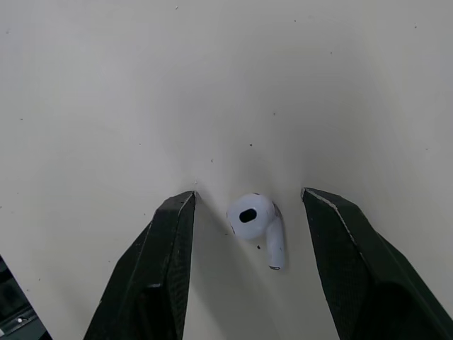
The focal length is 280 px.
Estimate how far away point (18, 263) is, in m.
0.113
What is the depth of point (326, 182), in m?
0.102
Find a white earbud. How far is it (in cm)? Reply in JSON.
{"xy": [252, 215], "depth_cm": 10.1}
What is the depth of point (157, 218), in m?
0.078
